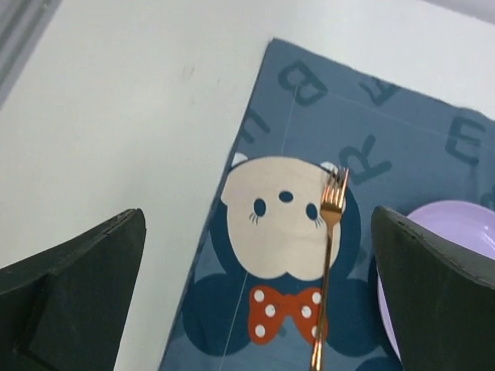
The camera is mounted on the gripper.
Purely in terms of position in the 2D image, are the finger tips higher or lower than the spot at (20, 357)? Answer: Higher.
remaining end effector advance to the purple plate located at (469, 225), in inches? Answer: 5.7
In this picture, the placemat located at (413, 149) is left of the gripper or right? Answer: right
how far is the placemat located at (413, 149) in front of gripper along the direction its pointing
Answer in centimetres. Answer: 23.6
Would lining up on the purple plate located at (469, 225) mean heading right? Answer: Yes.
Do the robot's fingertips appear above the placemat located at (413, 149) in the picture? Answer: No.
